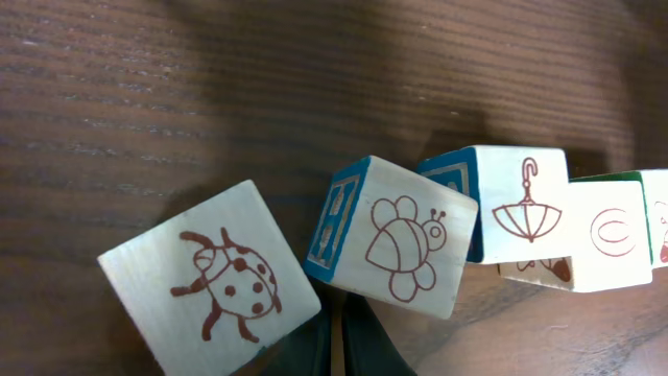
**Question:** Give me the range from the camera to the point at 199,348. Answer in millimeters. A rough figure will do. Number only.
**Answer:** 61

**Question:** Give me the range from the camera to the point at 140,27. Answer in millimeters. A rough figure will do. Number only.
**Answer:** 91

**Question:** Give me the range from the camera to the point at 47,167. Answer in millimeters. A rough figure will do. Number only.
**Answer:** 81

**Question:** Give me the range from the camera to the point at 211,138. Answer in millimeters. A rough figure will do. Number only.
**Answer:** 94

